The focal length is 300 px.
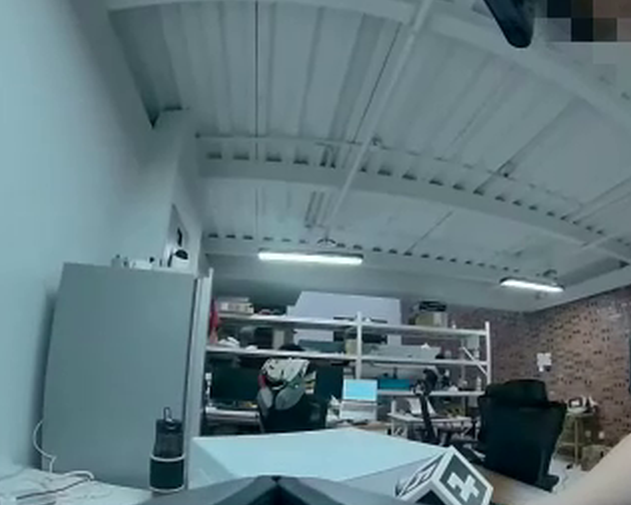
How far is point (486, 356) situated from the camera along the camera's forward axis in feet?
12.82

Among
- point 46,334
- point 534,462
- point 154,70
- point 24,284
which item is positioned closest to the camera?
point 24,284

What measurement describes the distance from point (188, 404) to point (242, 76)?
76.26 inches

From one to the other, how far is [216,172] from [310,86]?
103.1 centimetres

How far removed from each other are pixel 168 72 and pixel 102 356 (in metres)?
1.80

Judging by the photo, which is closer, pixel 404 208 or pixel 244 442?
pixel 244 442

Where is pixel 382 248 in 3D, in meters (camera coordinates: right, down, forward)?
(0.914, -0.069, 4.206)

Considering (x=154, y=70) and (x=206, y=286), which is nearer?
(x=206, y=286)

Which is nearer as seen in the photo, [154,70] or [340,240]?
[154,70]

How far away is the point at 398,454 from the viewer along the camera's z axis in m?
0.48

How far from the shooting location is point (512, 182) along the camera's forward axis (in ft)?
8.80

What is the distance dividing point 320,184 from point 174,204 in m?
1.23

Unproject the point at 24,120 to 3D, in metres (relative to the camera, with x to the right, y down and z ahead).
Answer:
(-0.923, -0.513, 0.740)

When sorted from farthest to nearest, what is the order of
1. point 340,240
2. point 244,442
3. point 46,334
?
1. point 340,240
2. point 46,334
3. point 244,442

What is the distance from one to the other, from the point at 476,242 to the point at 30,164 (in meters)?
4.27

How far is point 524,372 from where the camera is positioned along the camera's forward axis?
4.51 metres

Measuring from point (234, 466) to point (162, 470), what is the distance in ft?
1.33

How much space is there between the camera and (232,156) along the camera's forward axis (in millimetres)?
2570

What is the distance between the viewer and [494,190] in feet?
9.29

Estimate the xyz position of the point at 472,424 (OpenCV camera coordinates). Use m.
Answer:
(2.034, 2.004, 3.182)

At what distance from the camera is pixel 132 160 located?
64.24 inches

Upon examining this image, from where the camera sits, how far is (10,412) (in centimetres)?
57.9

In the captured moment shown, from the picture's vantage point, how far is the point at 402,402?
11.299ft
